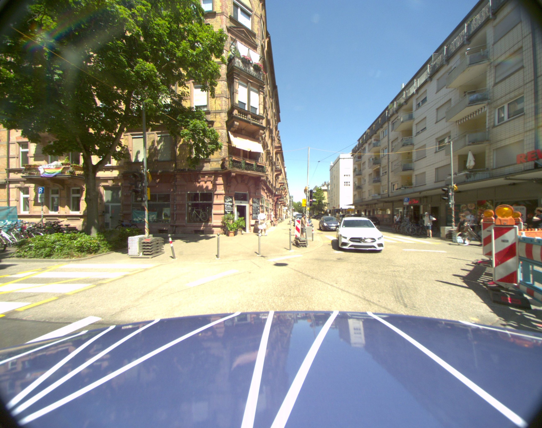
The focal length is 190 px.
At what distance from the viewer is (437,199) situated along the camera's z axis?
58.1ft

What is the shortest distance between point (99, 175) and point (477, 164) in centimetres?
2848

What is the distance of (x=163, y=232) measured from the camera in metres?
13.4

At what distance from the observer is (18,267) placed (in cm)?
637

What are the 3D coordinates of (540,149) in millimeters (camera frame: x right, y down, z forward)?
(14262, -3538, 10097)

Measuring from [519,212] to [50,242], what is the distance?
23.7 metres

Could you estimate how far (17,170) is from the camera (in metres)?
13.8

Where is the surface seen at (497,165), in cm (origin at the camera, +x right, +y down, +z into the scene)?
(1459, -329, 1231)

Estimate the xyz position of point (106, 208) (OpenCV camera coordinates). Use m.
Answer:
(-12.18, -0.59, 14.05)

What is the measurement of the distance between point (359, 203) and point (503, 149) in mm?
20744

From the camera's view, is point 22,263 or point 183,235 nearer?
point 22,263

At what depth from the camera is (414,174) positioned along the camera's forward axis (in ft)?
66.6

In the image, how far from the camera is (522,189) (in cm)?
1123

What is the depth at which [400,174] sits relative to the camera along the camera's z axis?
21.9 m

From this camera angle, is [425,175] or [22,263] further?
[425,175]

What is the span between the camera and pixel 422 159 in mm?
19043

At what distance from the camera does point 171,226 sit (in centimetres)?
1311

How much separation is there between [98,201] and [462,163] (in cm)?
2831

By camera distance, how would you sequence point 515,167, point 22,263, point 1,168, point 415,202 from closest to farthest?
point 22,263 → point 515,167 → point 1,168 → point 415,202

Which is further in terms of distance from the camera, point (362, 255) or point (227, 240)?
point (227, 240)

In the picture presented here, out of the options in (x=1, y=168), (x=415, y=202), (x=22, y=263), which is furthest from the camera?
(x=415, y=202)

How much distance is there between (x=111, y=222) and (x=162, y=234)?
4.14 m

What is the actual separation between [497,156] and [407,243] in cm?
846
